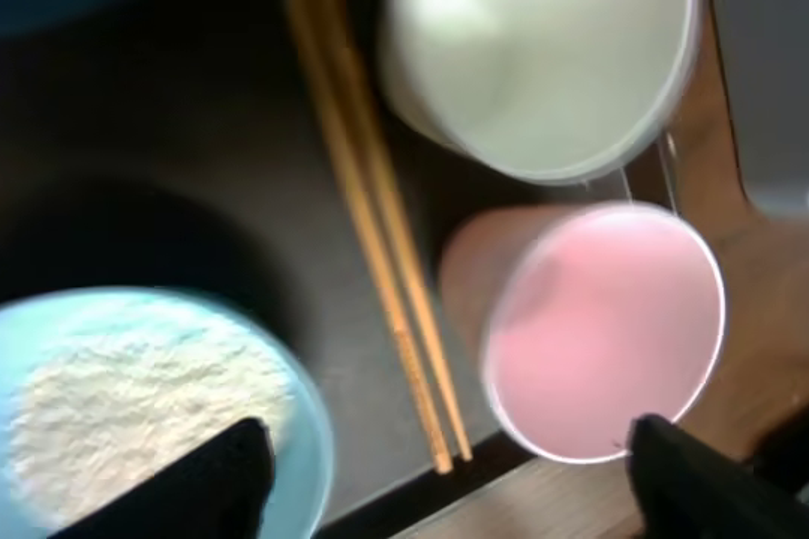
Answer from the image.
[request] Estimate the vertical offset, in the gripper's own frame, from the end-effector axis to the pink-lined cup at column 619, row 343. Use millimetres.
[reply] 23 mm down
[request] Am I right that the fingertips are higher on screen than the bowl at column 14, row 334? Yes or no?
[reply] No
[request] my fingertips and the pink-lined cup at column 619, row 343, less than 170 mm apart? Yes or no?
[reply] Yes
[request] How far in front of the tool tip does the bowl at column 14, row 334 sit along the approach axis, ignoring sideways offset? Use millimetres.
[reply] Around 57 mm
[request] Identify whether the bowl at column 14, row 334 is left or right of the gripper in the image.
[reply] Left
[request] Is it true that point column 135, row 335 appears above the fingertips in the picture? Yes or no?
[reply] Yes
